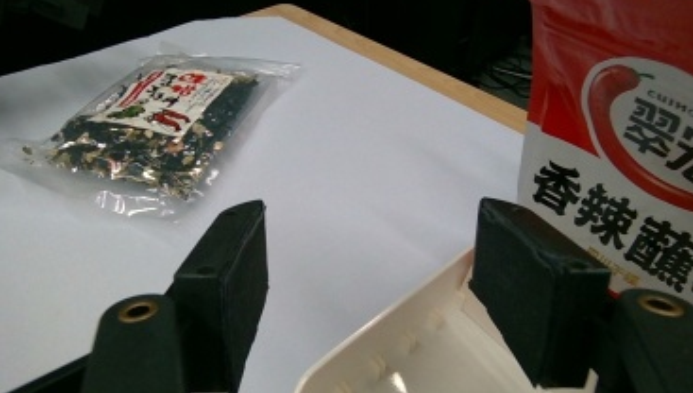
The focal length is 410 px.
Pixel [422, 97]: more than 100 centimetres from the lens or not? no
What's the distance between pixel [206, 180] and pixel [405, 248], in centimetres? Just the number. 18.0
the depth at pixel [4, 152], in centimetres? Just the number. 38.6
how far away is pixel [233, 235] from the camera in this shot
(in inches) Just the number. 3.2
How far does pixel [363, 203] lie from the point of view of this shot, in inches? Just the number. 13.8
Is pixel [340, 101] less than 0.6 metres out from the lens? yes
